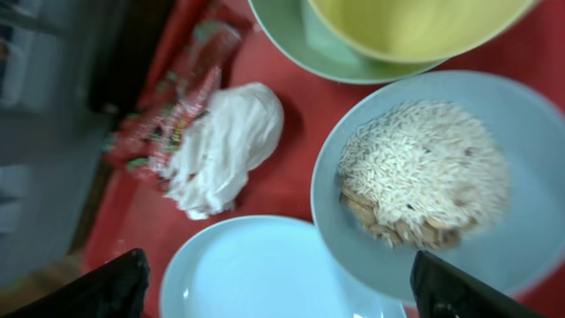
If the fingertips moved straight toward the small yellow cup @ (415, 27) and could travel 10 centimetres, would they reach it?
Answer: no
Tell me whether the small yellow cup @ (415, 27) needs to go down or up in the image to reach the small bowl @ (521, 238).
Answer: down
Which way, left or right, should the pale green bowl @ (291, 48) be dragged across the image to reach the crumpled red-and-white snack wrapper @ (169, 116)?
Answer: left
